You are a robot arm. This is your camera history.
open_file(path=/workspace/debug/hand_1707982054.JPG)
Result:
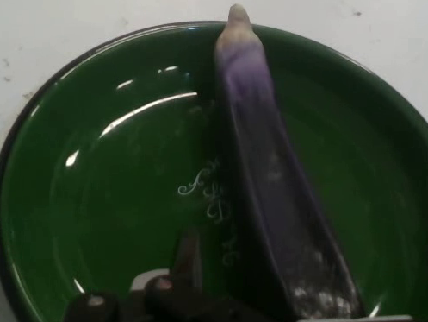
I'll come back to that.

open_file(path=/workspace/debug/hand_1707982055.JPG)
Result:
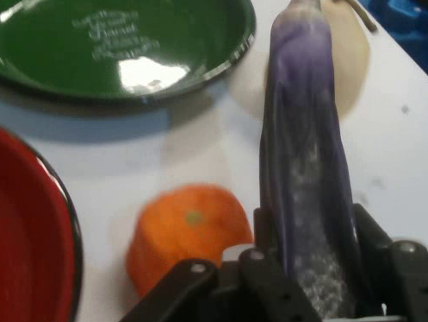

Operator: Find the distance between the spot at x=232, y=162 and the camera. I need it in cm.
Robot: 34.1 centimetres
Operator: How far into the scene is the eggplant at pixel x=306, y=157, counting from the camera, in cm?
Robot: 17.7 centimetres
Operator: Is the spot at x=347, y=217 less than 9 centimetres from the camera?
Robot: nope
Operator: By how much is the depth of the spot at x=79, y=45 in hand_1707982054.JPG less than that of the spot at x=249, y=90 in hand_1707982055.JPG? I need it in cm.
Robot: 6.3 centimetres
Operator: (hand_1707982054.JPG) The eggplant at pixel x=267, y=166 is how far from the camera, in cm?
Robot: 24.7 centimetres
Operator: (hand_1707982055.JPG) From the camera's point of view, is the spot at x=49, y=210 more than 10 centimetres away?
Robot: yep
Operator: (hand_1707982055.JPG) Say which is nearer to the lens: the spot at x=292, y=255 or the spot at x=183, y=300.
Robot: the spot at x=183, y=300
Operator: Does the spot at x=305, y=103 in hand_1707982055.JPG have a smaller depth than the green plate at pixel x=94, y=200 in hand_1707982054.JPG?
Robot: yep
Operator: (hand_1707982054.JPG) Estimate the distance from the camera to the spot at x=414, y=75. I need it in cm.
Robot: 35.8 centimetres
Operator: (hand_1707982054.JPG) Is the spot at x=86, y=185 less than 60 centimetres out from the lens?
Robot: yep
